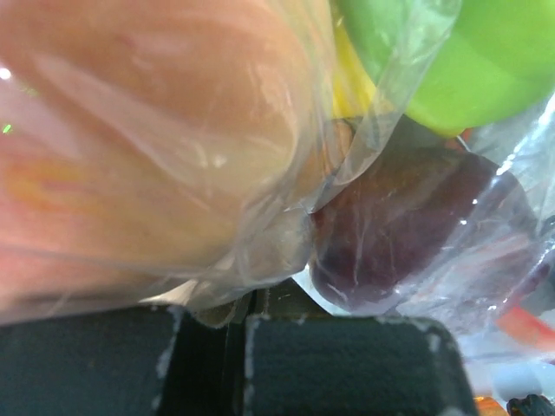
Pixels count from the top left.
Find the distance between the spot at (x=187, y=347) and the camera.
approximately 4.1 cm
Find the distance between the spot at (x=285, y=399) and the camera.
approximately 2.9 cm
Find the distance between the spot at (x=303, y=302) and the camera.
approximately 8.4 cm
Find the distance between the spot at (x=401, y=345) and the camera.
approximately 3.1 cm
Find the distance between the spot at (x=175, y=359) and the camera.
approximately 3.7 cm
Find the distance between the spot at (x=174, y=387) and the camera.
approximately 3.7 cm
